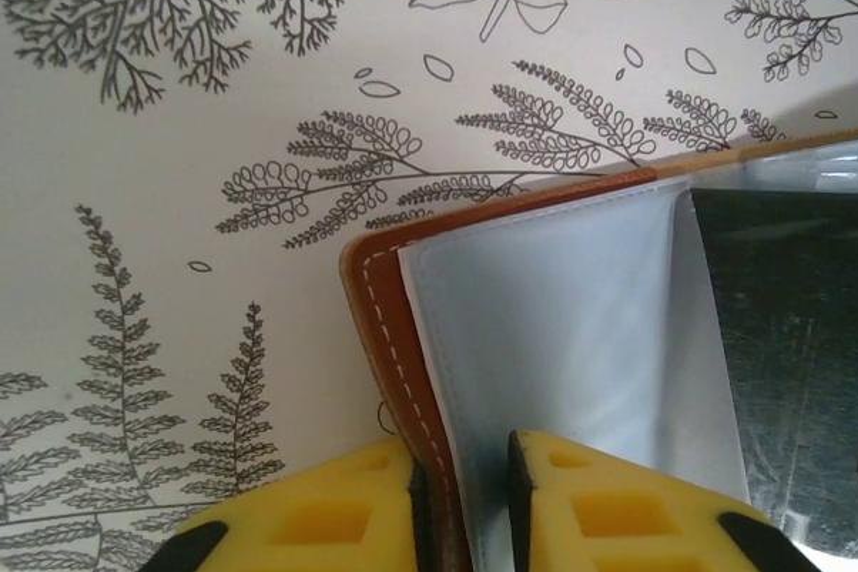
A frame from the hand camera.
If a tool sweeps the flower-printed table covering at <243, 89> rightward in the camera image, does the flower-printed table covering at <243, 89> get closer to the wallet at <552, 310>? yes
From the camera's view, does putting your hand on the right side of the flower-printed table covering at <243, 89> and pushing move the flower-printed table covering at <243, 89> toward the wallet at <552, 310>? no
